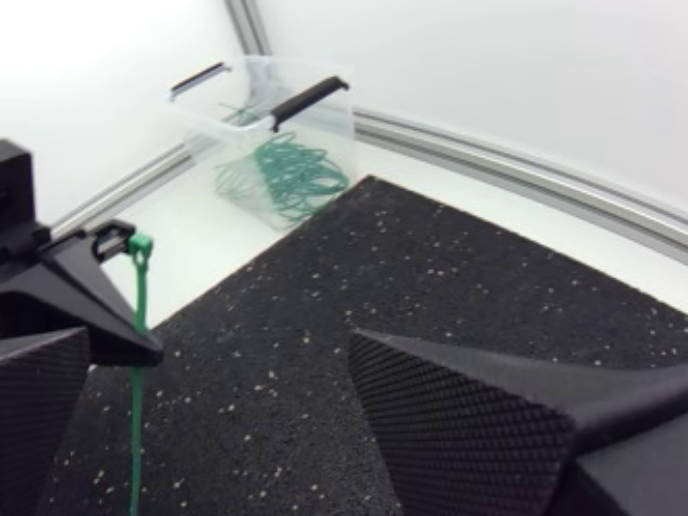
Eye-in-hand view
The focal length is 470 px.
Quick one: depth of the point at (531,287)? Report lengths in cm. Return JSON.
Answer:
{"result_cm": 46.0}
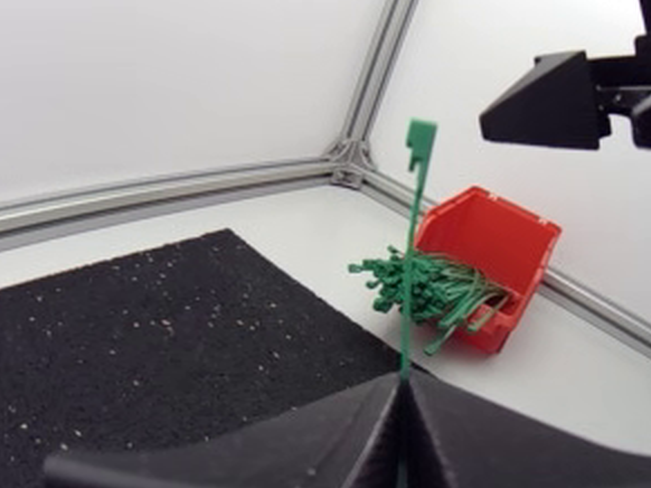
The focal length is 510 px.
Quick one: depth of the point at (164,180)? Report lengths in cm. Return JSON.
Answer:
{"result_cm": 65.1}
